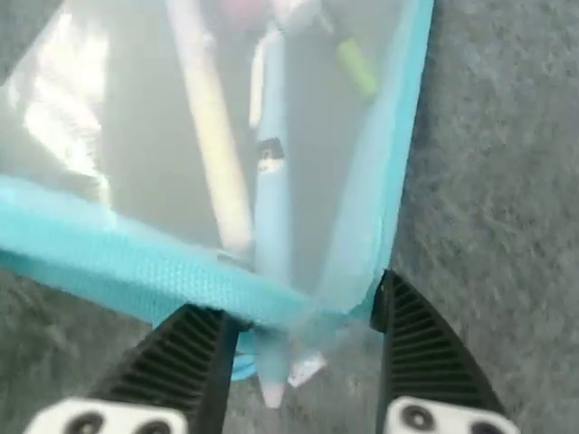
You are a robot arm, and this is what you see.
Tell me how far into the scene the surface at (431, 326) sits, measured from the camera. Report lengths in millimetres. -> 102
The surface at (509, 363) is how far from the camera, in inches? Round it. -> 9
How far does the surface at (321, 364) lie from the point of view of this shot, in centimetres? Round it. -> 21
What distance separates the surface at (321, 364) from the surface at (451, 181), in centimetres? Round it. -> 12
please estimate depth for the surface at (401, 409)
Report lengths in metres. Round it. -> 0.07
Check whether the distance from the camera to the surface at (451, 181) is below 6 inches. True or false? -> False.
